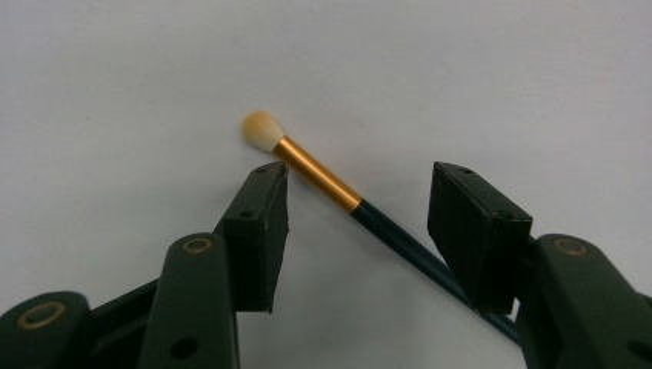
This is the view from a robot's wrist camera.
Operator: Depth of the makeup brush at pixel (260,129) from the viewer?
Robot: 11.6 centimetres
